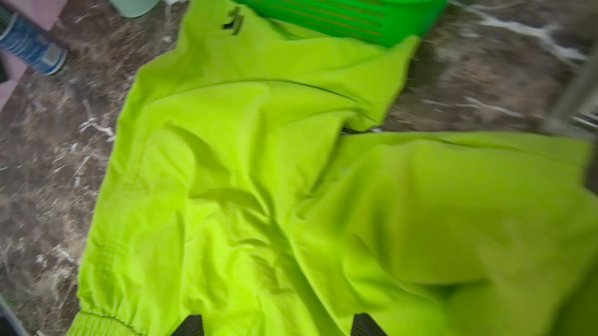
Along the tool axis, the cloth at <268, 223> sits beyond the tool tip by 5.4 in.
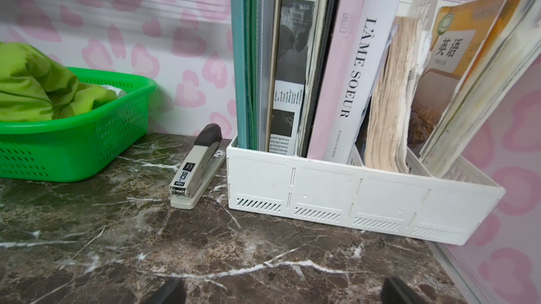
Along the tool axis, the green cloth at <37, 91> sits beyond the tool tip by 7.0 in.
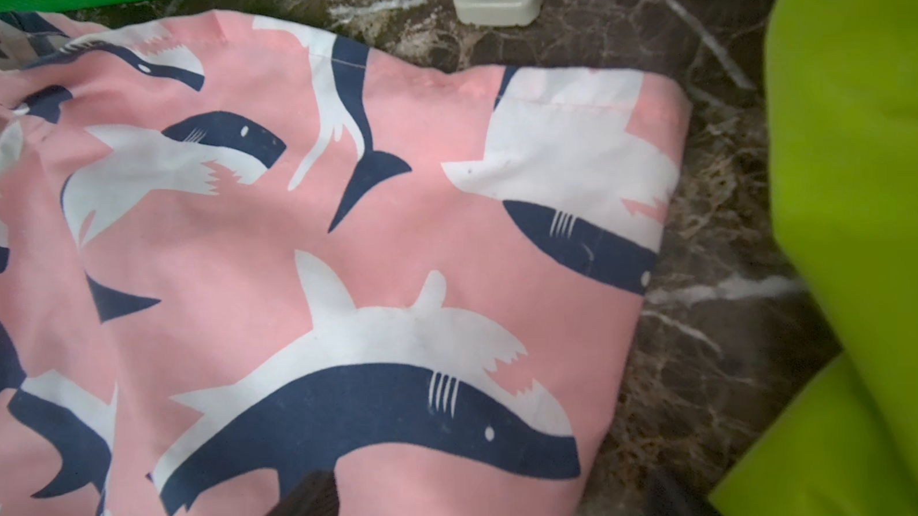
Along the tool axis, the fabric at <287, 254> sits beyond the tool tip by 2.9 in.
